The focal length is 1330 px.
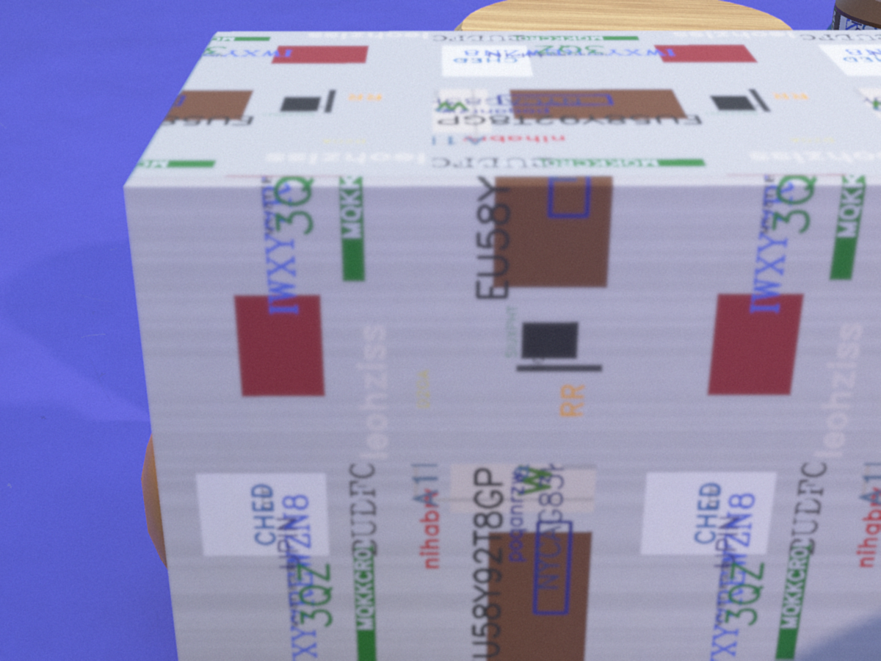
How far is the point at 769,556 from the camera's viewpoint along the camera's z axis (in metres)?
0.16

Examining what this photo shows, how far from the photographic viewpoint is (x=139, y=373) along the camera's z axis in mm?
431

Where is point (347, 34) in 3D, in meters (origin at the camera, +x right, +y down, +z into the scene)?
(-0.013, -0.043, 0.191)

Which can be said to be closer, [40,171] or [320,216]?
[320,216]

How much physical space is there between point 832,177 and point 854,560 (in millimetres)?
50

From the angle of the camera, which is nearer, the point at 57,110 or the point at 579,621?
the point at 579,621

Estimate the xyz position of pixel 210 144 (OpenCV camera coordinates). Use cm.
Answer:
(-2.6, -2.1, 14.8)

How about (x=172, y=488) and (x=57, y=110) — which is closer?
(x=172, y=488)

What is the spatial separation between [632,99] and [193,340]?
0.200ft

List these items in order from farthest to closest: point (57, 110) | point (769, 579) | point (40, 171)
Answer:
1. point (57, 110)
2. point (40, 171)
3. point (769, 579)

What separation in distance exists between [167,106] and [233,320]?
0.57m

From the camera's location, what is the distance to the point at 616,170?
141mm

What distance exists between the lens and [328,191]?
0.456 ft

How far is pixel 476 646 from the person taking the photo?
166 mm

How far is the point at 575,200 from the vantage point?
139 mm

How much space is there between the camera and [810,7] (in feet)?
2.89

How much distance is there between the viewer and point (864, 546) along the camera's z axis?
6.28 inches

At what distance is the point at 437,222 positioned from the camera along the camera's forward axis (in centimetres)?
14.0

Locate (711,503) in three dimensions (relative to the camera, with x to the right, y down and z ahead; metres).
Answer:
(0.032, 0.020, 0.157)

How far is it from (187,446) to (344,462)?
0.72 inches

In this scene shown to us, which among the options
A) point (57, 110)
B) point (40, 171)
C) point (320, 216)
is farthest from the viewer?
point (57, 110)

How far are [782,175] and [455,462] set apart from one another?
4.9 centimetres

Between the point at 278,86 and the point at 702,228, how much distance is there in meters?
0.06
